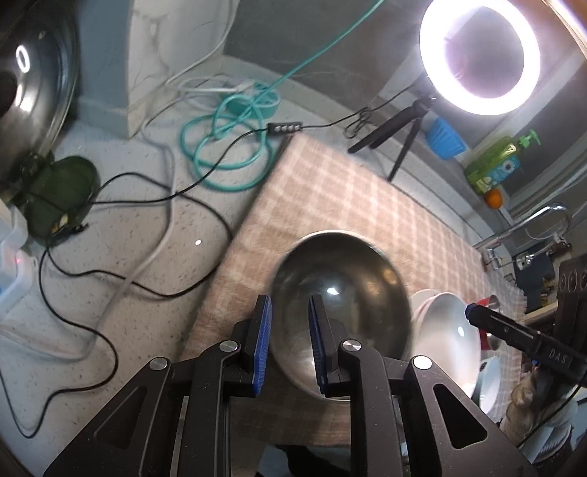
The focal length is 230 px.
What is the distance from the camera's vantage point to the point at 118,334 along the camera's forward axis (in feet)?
0.559

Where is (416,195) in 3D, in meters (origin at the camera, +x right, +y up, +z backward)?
(0.297, 0.105, -0.501)

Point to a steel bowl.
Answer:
(344, 293)

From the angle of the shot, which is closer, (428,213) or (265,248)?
(265,248)

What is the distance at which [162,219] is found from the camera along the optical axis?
24.4 centimetres

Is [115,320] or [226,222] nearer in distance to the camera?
[115,320]

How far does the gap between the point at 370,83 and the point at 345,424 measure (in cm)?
58.0

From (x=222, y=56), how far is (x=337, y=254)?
0.511 metres

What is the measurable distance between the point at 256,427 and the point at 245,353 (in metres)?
0.164

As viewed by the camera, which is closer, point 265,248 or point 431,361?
point 431,361

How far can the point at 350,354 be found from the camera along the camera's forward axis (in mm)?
73

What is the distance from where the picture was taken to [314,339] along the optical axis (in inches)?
3.49

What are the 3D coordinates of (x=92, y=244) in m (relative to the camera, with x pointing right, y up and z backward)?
(-0.230, -0.006, -0.193)

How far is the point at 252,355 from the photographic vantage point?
0.073 meters

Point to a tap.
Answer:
[514, 229]

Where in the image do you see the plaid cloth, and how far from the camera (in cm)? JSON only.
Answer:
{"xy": [355, 202], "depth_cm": 33.8}

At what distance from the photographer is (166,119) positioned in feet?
1.015

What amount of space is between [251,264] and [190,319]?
0.087 metres

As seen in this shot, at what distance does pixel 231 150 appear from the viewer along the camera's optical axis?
33.1cm

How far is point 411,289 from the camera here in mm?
309
